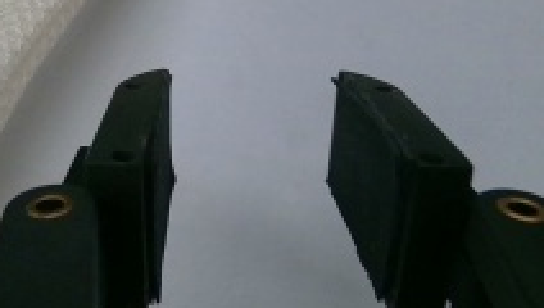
The range from the camera to point (129, 14) is twenty-two centimetres.
Between point (288, 132) and point (347, 32), the greater distance from the camera belongs to point (347, 32).
Of point (127, 3) and point (406, 183), the lower depth value goes to point (406, 183).
